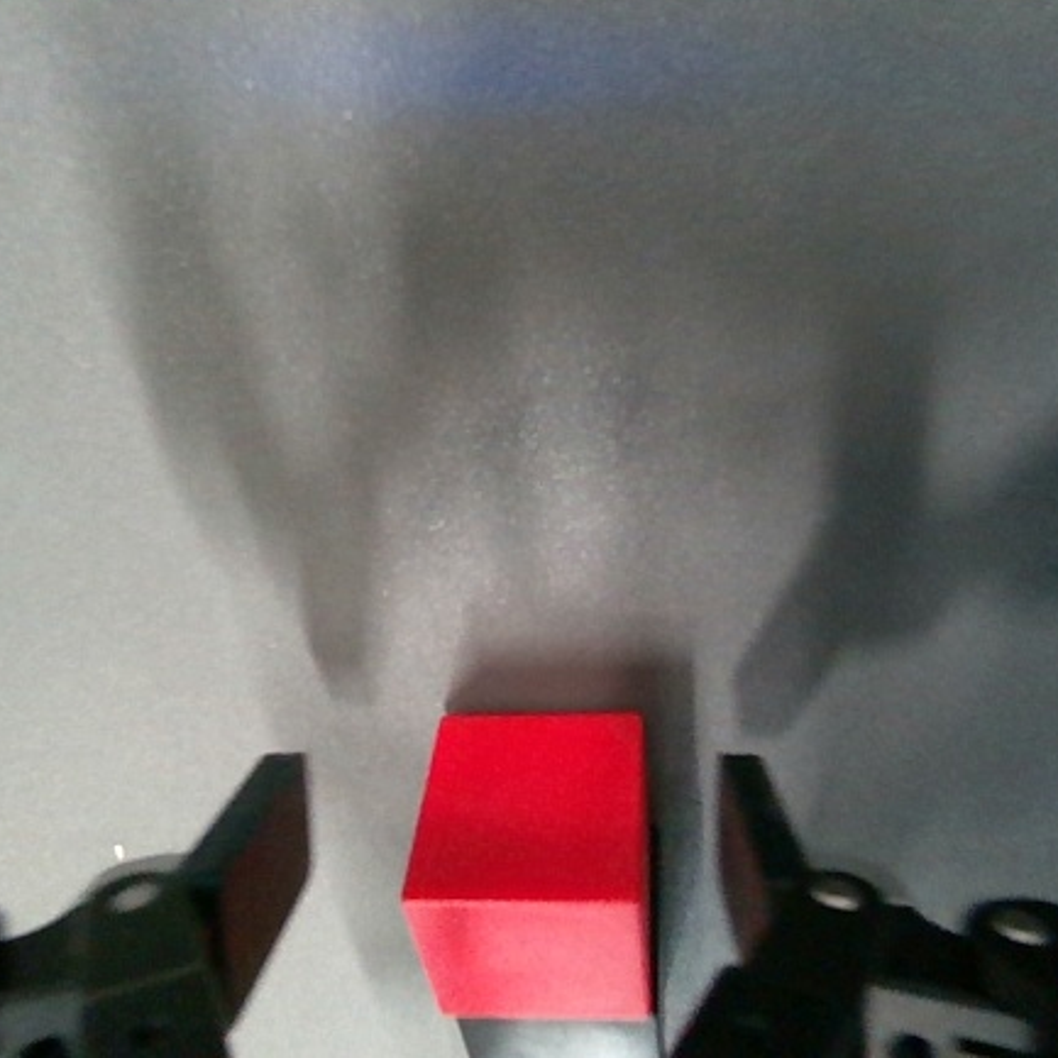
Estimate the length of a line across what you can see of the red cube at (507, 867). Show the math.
Physical span ≈ 3.4 cm
Endpoints: (409, 867), (651, 867)
Span in the image = 651 − 409 = 242 px
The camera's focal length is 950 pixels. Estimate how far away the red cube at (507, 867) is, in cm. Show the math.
Depth = focal length × physical span / span in the image = 950 × 3.4 / 242 = 13.3 cm
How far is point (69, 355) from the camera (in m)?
0.12
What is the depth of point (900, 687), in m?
0.14
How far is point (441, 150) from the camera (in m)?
0.10
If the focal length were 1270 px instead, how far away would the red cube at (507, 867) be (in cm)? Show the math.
Depth = focal length × physical span / span in the image = 1270 × 3.4 / 242 = 17.8 cm
